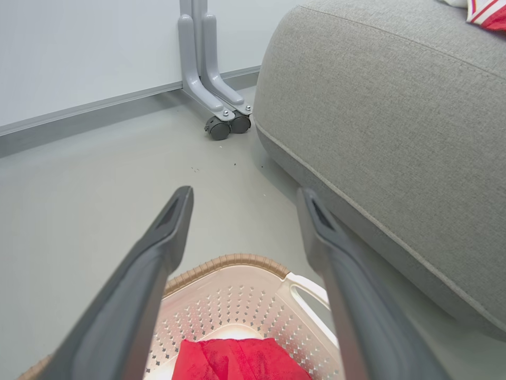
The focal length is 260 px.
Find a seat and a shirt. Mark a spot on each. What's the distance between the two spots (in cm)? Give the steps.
Seat: at (427, 132), depth: about 27.2 cm
Shirt: at (237, 358), depth: about 27.0 cm
Gap across the image: about 31.6 cm
Depth gap = 27.2 - 27.0 = 0.2 cm
Straight-line distance = sqrt(gap across the image^2 + depth gap^2) = sqrt(31.6^2 + 0.2^2) = 31.6 cm
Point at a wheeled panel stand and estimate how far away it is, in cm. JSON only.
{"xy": [216, 105], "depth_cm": 64.3}
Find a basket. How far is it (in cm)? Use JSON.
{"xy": [237, 296], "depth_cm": 30.0}
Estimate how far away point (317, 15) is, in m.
0.361
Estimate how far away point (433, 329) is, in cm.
37.5
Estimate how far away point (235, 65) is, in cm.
78.3
